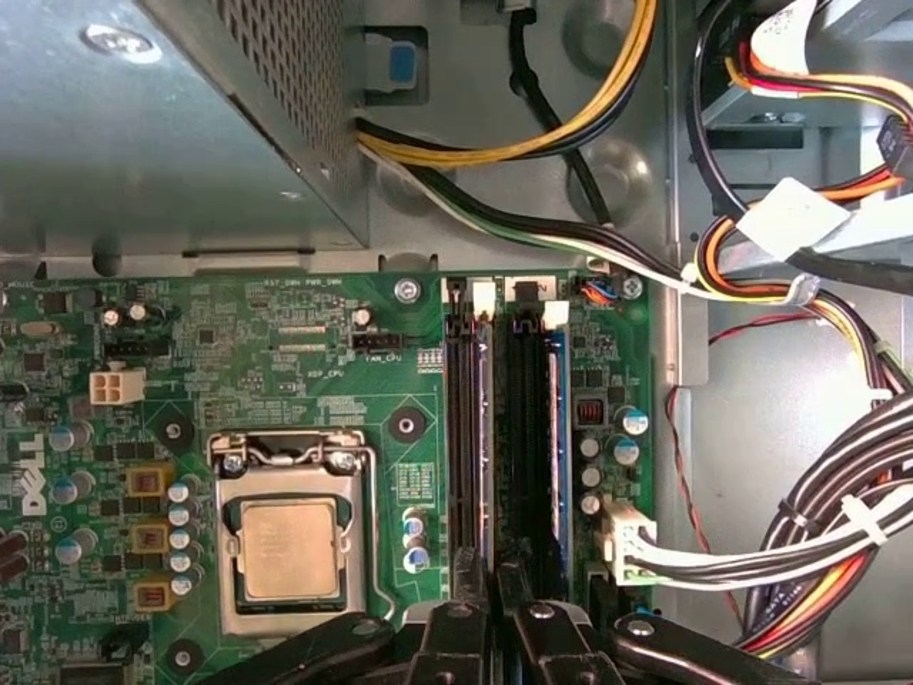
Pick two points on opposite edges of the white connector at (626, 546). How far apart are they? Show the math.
Physical span ≈ 2.4 cm
Edge pixels: (625, 502), (627, 585)
Span in pixels = sqrt((627 - 625)^2 + (585 - 502)^2) = 83 px
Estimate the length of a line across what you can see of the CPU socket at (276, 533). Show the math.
Physical span ≈ 4.6 cm
Edge pixels: (217, 533), (363, 533)
Span in pixels = 363 - 217 = 146 px
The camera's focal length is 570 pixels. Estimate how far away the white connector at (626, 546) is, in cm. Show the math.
Distance = focal length * physical span / span in pixels = 570 * 2.4 / 83 = 16.5 cm
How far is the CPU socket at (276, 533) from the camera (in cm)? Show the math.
Distance = focal length * physical span / span in pixels = 570 * 4.6 / 146 = 18.0 cm
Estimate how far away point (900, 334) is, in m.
0.205
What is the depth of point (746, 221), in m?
0.123
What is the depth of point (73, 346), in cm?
18.2
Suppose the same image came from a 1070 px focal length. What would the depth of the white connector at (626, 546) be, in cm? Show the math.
Distance = focal length * physical span / span in pixels = 1070 * 2.4 / 83 = 30.9 cm
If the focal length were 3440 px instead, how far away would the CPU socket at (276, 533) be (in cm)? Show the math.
Distance = focal length * physical span / span in pixels = 3440 * 4.6 / 146 = 108.4 cm
